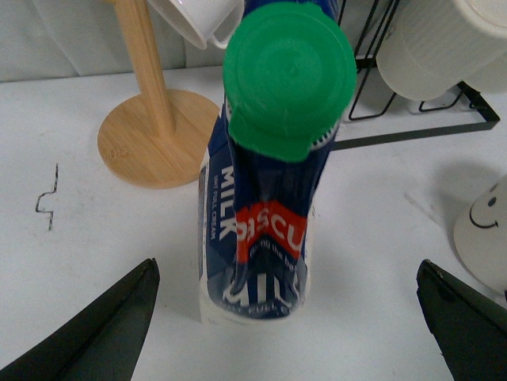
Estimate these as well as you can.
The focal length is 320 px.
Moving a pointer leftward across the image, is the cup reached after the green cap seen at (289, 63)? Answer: Yes
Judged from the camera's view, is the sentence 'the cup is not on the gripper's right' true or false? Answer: True
